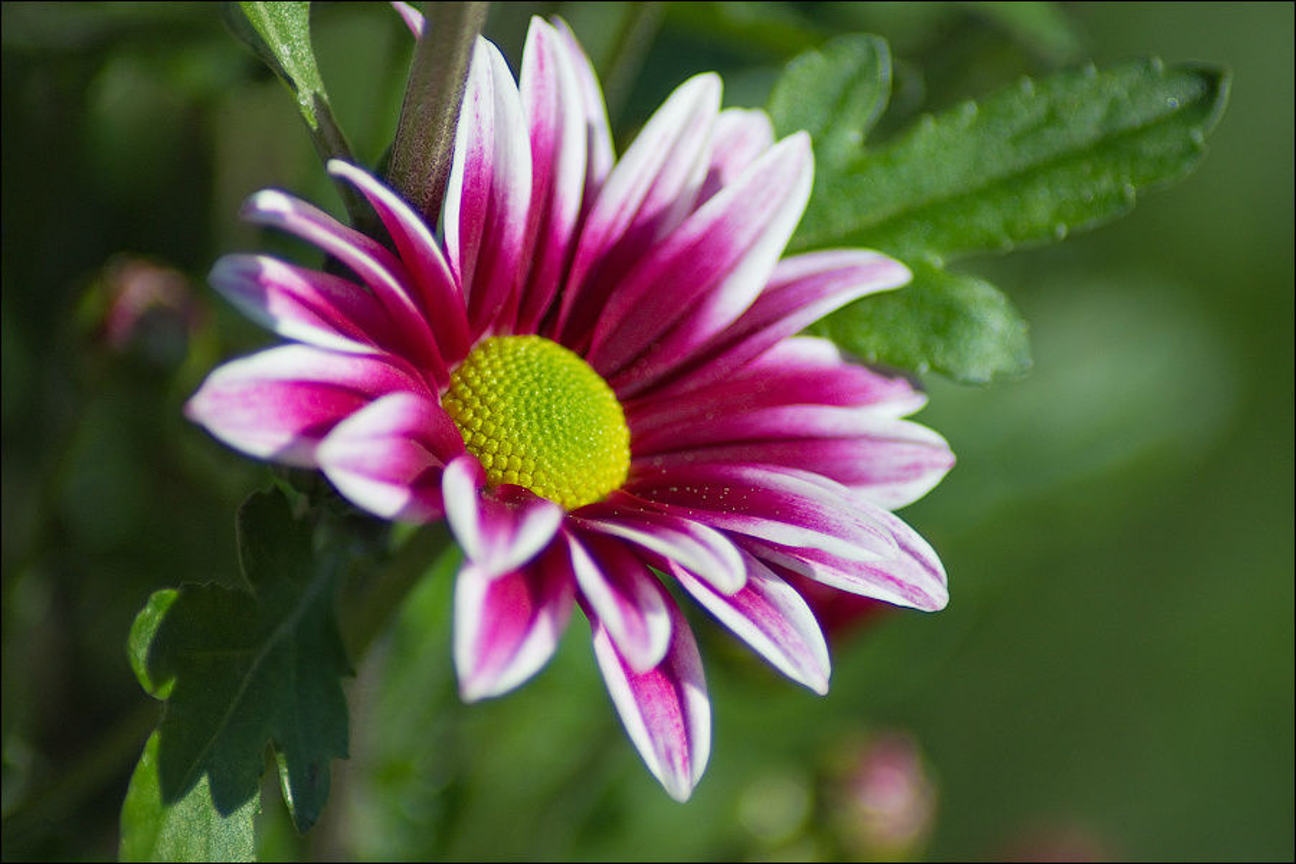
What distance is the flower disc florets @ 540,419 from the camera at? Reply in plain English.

Estimated at 0.137m.

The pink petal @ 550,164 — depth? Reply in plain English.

Close to 0.137m.

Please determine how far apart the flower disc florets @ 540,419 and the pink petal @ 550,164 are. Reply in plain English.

0.016m or so.

